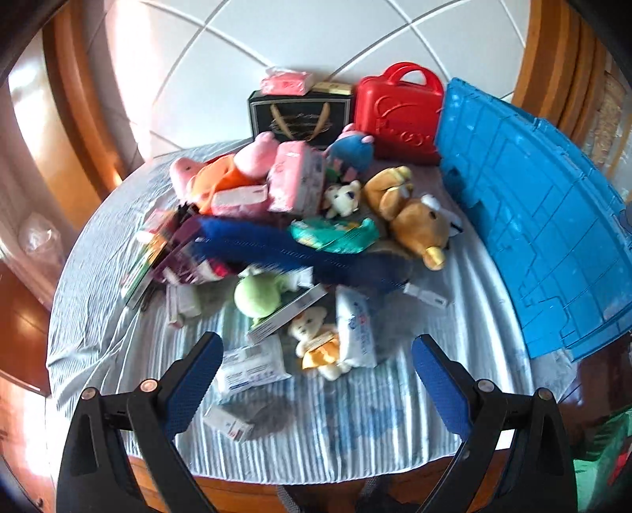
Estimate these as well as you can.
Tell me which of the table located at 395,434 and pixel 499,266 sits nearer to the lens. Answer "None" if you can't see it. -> the table located at 395,434
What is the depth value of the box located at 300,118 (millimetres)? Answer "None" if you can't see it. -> 570 millimeters
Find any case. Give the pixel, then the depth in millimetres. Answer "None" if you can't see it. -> 399,115, 508 millimeters
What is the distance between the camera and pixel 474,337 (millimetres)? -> 352 millimeters
